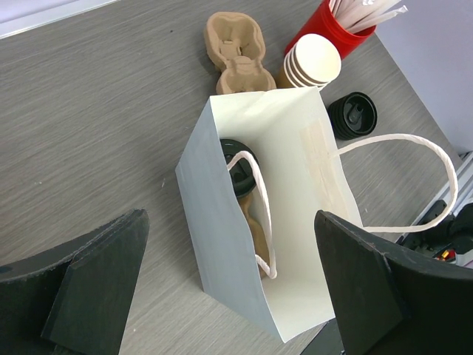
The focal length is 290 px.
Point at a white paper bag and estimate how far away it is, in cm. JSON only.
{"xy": [284, 126], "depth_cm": 34.5}
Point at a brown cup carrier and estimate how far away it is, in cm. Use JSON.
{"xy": [232, 33], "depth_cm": 55.0}
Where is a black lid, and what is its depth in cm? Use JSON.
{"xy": [244, 181], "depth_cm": 38.3}
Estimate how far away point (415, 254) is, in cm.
8.8
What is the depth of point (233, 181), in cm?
38.2
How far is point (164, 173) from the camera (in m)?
0.488
